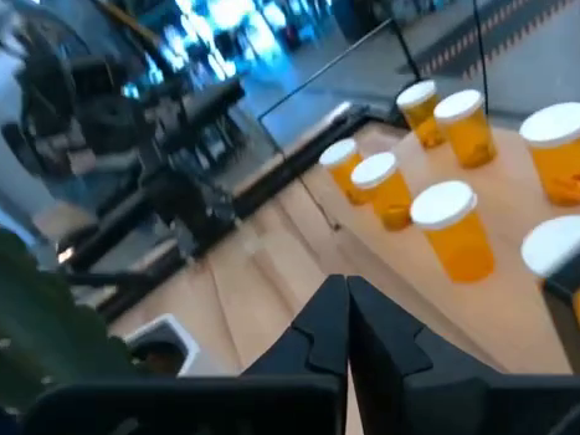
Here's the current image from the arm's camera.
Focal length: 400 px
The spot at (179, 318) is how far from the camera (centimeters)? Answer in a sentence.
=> Looking through the camera, the spot at (179, 318) is about 60.5 cm away.
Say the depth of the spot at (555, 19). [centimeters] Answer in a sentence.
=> Seen from the camera, the spot at (555, 19) lies at a depth of 238.7 cm.
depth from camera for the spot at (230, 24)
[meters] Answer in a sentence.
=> From where the picture was taken, the spot at (230, 24) is about 3.414 m away.
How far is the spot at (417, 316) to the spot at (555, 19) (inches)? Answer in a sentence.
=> Going straight from the spot at (417, 316) to the spot at (555, 19) covers 112.3 in.
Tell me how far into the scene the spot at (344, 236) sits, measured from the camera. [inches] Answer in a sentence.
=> Measured from the camera, the spot at (344, 236) is 20.5 in away.
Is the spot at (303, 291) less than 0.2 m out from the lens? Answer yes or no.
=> no
